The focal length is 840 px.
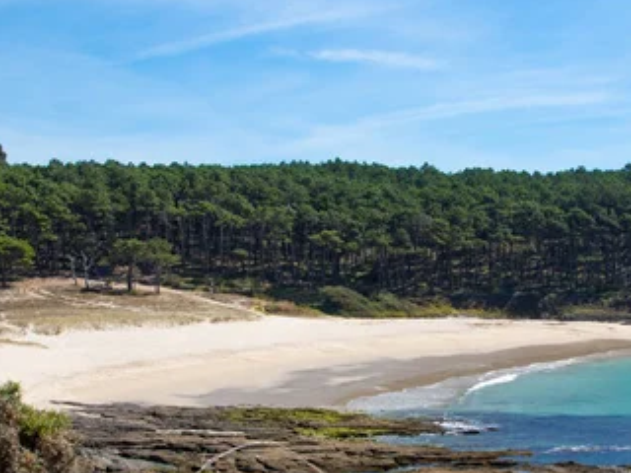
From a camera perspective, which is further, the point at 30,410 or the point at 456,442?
the point at 456,442

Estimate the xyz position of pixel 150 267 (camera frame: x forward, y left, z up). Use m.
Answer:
(79.53, 15.32, -2.94)

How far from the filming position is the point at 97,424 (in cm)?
3031

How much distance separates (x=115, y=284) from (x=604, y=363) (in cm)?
4140

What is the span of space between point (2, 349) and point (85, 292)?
77.2ft

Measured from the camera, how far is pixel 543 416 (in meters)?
34.9

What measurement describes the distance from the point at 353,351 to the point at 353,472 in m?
27.0

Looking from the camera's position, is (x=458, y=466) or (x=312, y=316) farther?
(x=312, y=316)

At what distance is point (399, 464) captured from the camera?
2626 centimetres

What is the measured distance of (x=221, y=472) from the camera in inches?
955

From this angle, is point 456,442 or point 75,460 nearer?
point 75,460

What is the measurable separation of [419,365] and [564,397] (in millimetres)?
11359

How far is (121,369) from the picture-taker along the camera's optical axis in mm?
42851

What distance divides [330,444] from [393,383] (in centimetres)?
1505

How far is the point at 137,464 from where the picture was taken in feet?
82.6

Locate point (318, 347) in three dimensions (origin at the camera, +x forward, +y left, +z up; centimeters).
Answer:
(5266, -20, -704)

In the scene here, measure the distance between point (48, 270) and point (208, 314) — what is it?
22619 millimetres

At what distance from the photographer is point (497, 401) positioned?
38.4 m

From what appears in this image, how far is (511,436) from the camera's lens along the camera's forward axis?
1223 inches

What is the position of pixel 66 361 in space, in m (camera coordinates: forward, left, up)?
(43.04, 12.60, -6.39)

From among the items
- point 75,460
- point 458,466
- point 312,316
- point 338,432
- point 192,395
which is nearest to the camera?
point 75,460

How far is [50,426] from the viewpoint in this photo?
14.1 meters

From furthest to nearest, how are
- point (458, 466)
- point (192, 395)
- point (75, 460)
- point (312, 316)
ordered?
1. point (312, 316)
2. point (192, 395)
3. point (458, 466)
4. point (75, 460)
